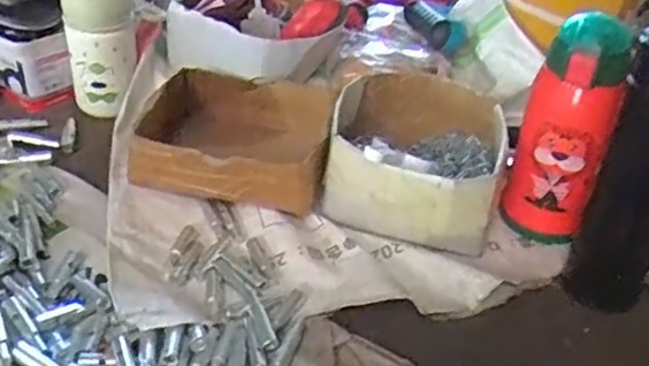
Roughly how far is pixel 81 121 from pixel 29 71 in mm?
68

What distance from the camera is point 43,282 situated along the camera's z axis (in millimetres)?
524

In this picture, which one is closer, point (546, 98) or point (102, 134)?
point (546, 98)

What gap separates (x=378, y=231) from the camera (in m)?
0.60

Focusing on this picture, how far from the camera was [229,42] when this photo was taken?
25.41 inches

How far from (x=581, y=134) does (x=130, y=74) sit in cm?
42.7

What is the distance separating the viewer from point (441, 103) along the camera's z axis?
0.65 meters

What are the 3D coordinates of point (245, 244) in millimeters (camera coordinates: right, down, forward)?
(-67, 53, 575)

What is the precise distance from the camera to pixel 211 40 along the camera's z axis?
65.5 centimetres

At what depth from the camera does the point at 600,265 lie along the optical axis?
55.1 cm

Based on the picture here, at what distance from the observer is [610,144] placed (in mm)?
503

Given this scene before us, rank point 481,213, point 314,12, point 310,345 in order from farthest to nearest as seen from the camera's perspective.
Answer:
point 314,12 → point 481,213 → point 310,345

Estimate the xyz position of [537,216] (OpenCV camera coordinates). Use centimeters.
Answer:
(19.2, 3.1, 60.5)

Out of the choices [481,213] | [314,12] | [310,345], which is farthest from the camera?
[314,12]

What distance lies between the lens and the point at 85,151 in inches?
25.59

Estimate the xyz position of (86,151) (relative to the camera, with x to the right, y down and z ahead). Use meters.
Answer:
(-0.229, -0.031, 0.649)

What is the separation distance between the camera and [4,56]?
670 millimetres

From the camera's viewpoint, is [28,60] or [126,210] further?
[28,60]

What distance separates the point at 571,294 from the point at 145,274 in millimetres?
351

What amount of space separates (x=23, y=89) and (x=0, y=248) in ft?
0.72

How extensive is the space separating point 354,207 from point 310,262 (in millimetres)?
65

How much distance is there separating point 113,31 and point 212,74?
101 millimetres
